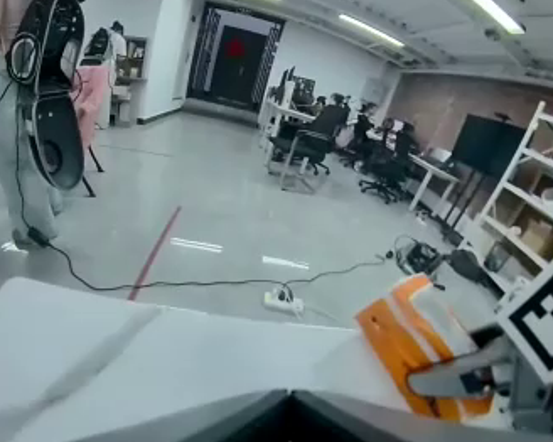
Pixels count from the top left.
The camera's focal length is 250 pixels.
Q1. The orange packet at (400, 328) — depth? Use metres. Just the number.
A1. 0.21

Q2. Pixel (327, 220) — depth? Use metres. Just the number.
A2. 2.30

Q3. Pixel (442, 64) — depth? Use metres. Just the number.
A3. 4.21

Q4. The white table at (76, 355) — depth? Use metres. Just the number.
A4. 0.34

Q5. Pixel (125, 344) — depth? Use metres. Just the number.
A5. 0.39

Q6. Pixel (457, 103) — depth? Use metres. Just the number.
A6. 3.81

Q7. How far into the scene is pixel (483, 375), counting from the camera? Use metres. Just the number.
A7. 0.14

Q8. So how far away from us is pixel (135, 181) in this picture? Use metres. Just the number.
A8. 1.95

